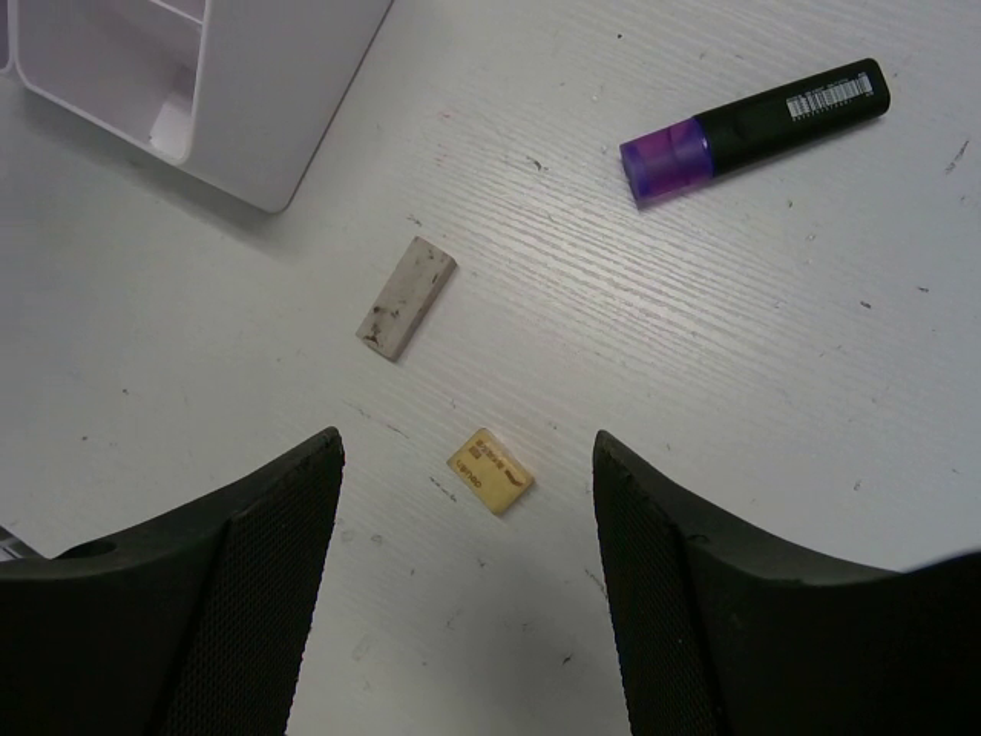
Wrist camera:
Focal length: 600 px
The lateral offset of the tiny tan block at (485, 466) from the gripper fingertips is 3 mm to the right.
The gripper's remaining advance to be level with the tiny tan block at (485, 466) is 53 mm.
